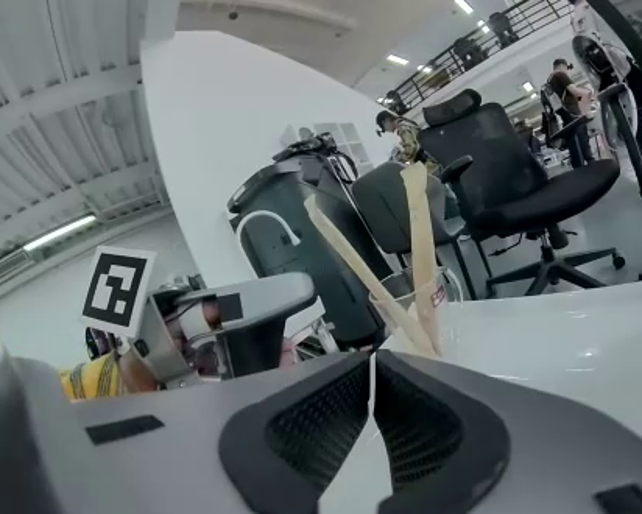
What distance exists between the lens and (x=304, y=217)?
1046 millimetres

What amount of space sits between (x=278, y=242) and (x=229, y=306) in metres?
0.98

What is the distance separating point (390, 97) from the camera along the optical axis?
16.979ft

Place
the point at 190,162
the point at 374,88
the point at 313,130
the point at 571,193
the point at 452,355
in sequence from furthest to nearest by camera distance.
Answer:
1. the point at 374,88
2. the point at 313,130
3. the point at 190,162
4. the point at 571,193
5. the point at 452,355

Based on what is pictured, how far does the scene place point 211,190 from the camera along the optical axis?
4.229 feet

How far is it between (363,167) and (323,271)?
6.925ft

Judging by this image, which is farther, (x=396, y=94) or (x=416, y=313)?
(x=396, y=94)

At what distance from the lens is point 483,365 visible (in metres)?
0.18

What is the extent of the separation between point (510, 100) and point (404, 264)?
568.9 cm

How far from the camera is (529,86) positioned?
3014mm

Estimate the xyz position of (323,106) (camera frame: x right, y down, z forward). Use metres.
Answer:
(-0.037, -1.873, 2.637)

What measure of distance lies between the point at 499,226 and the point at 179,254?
4.30 metres

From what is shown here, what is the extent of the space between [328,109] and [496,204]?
2522 mm

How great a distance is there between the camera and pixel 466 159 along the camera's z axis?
570mm

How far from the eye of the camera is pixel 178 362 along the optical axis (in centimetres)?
15.5

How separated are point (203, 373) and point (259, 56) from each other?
3288 mm

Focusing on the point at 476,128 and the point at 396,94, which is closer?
the point at 476,128

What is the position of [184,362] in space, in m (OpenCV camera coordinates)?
(-0.098, 0.074, 0.156)

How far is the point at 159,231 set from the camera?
3.71m

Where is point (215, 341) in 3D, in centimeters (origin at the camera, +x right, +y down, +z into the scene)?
(-8.7, 6.9, 18.8)

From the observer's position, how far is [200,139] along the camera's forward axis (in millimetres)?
1360

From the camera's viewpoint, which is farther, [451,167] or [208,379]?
[451,167]

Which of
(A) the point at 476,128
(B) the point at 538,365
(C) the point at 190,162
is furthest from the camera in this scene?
(C) the point at 190,162
